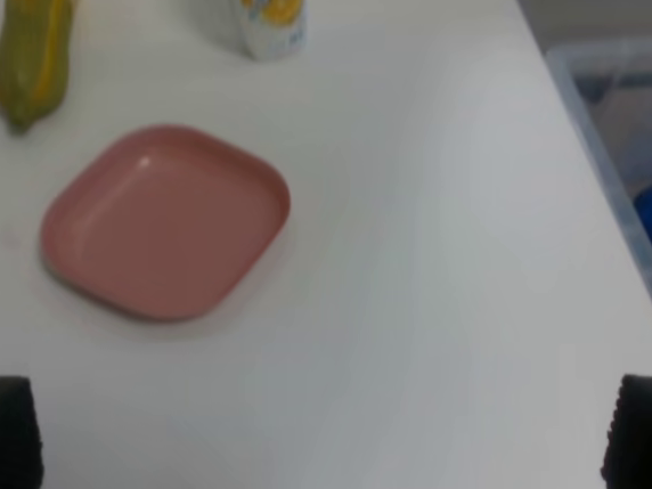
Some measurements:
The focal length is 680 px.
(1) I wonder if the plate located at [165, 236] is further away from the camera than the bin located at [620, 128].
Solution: No
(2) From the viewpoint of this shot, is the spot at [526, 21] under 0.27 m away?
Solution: No
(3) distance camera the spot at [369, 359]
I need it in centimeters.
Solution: 39.7 cm
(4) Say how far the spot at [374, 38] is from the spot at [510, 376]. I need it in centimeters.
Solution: 29.8 cm
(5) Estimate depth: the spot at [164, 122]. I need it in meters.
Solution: 0.503 m
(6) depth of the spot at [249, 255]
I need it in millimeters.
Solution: 434 mm
